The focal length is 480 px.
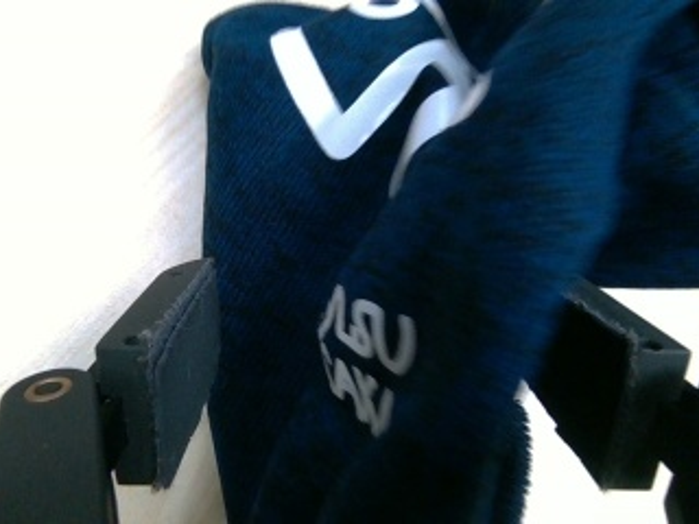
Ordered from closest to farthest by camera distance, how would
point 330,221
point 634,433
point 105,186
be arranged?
point 634,433
point 330,221
point 105,186

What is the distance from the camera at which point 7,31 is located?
16.9 centimetres

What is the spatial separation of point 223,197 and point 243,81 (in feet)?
0.12

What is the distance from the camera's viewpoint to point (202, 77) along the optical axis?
0.608 feet

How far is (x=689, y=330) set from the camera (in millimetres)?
213

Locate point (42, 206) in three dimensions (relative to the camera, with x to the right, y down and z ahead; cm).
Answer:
(-10.3, -1.9, 15.3)

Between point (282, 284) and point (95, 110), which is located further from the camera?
point (95, 110)

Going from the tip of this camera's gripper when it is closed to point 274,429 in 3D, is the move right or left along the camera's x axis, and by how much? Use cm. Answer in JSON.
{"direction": "left", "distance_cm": 2.3}

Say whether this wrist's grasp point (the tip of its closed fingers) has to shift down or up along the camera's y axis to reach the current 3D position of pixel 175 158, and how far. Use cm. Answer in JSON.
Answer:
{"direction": "up", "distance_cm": 4.6}

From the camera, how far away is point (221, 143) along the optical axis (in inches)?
5.77

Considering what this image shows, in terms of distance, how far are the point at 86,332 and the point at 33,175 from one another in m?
0.06

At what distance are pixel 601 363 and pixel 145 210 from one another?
0.475 feet

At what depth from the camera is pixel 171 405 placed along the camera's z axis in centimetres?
7.5

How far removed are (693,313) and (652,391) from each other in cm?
18.2

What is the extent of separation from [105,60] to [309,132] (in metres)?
0.10

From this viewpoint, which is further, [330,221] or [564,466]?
[564,466]

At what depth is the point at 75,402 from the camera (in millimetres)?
60

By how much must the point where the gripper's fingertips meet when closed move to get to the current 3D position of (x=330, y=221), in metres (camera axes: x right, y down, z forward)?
(-0.009, -0.019, 0.018)

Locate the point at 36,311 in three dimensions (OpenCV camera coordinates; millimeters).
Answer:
(-99, 15, 143)

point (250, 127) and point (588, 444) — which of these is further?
point (250, 127)

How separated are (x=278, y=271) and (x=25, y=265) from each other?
0.09 metres

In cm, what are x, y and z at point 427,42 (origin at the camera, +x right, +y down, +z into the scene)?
(2.1, -6.0, 13.0)

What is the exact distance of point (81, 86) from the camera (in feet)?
0.56

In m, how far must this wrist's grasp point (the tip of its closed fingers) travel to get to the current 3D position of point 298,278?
0.03

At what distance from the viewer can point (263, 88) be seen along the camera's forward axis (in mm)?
142

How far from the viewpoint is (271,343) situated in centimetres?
13.2

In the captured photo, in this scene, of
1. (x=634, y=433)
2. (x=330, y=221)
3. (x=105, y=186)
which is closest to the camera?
(x=634, y=433)
